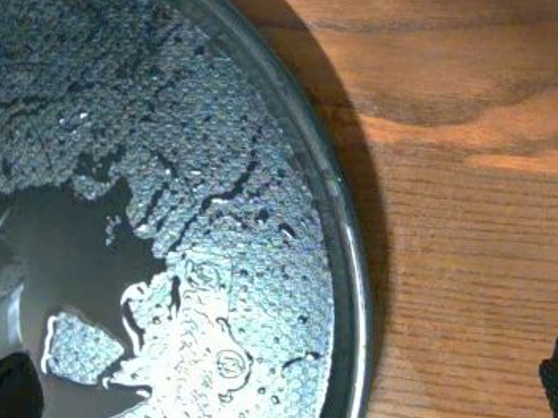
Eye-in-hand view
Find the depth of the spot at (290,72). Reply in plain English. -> 212 millimetres or so.
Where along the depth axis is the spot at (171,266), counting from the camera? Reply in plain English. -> Depth: 228 millimetres.
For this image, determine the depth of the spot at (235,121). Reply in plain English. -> I'd say 214 millimetres.
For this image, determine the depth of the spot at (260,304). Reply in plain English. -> Looks like 224 millimetres.
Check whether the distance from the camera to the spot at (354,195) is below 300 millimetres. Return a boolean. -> True
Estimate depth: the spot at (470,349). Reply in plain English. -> It's about 218 millimetres away.
